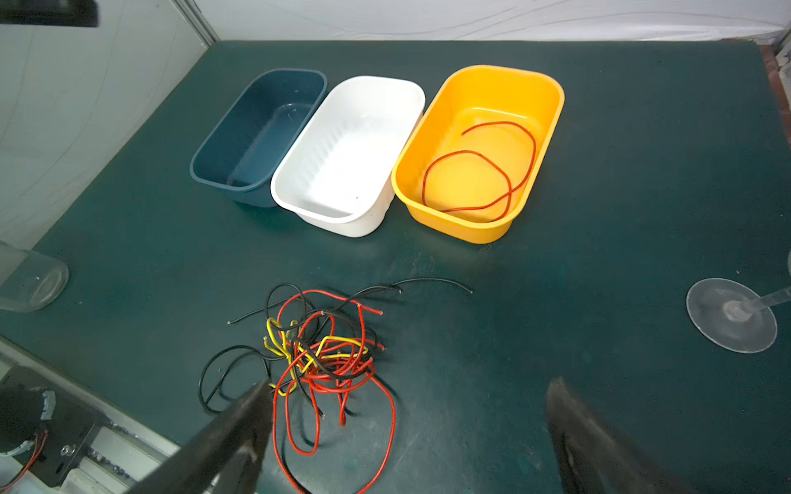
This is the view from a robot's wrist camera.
For the yellow tub at pixel column 487, row 93 to get to the white tub at pixel column 331, row 179, it must be dragged across the image to the left.
Gripper direction (vertical, image) to get closer to the yellow tub at pixel column 487, row 93: up.
For the white tub at pixel column 331, row 179 versus the yellow tub at pixel column 487, row 93 in the camera frame, the vertical direction is down.
